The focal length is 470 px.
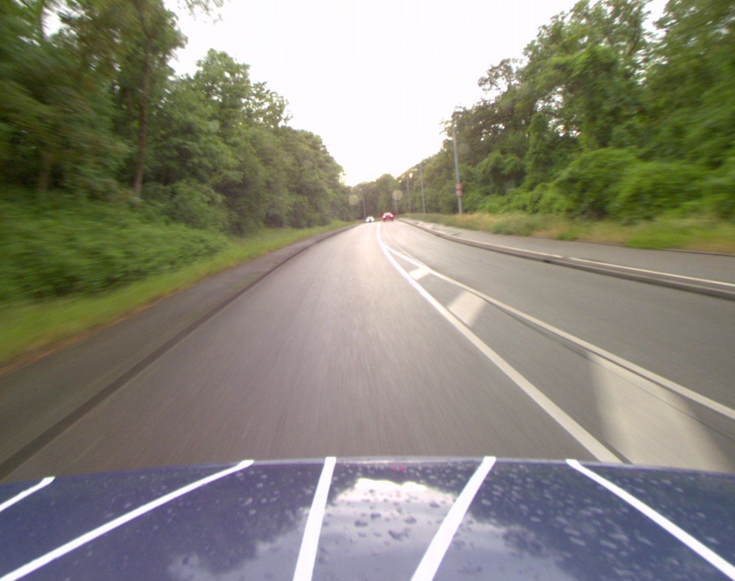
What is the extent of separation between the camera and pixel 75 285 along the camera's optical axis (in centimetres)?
965

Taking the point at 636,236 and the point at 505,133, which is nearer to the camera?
the point at 636,236

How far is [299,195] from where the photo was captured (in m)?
51.9

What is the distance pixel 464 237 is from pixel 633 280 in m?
17.1

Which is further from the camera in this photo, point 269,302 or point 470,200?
point 470,200

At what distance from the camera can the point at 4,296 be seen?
26.5 feet

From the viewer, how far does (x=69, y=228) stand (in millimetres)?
10995

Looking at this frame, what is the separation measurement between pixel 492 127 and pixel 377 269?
50.7m

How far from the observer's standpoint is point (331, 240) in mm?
31479

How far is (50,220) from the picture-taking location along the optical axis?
38.6 ft

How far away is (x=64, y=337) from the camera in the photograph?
594cm

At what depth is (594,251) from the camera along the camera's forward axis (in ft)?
50.1

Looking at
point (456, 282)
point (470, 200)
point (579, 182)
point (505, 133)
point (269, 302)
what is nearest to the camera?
point (269, 302)

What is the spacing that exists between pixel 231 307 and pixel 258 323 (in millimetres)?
1404

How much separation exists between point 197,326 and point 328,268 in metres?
8.54

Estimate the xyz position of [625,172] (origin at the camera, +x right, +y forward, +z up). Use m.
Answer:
(10.00, 18.81, 4.68)

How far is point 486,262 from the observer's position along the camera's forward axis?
15557mm

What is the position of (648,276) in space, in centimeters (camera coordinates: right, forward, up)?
(600, 1072, 38)

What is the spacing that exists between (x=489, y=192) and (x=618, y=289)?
41.9 meters

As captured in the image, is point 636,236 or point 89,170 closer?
point 89,170

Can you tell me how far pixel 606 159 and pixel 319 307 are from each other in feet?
53.1

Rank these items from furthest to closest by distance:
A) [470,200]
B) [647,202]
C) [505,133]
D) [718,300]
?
1. [505,133]
2. [470,200]
3. [647,202]
4. [718,300]

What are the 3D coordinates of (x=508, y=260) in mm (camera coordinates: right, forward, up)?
(4527, 15864, 1054)
